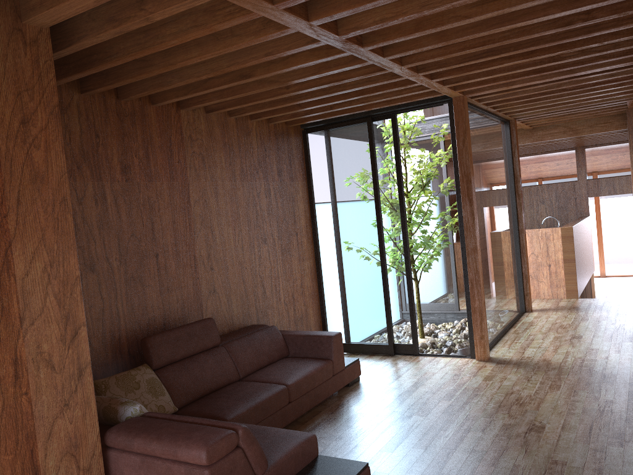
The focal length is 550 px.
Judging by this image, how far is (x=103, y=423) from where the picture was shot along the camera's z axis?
2.76m

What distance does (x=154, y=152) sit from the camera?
383 centimetres

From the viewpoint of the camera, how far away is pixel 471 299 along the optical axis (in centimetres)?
478

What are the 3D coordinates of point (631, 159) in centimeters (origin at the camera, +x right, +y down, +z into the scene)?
(369, -98, 660)

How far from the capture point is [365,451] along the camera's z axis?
3222mm

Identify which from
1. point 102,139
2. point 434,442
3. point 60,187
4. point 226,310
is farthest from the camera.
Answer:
point 226,310

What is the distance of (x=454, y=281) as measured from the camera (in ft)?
23.0

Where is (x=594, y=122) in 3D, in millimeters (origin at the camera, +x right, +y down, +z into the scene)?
(3520, -1539, 7159)

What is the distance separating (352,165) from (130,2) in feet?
10.5

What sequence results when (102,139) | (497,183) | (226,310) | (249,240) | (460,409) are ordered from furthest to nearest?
(497,183)
(249,240)
(226,310)
(460,409)
(102,139)

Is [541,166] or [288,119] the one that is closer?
[288,119]

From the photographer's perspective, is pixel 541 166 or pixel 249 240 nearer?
pixel 249 240

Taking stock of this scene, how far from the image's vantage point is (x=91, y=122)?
3.41m

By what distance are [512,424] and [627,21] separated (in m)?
2.45

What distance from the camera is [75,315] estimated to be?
2.31 metres

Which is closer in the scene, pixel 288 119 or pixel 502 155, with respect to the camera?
pixel 288 119

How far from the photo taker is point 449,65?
361 centimetres

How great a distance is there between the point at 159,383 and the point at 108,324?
0.50 meters

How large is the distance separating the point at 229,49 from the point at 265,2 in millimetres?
614

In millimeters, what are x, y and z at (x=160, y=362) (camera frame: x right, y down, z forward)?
(-1036, 762, 3441)

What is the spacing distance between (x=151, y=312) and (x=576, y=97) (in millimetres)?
4471

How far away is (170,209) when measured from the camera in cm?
393

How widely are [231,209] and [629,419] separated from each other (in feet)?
10.4
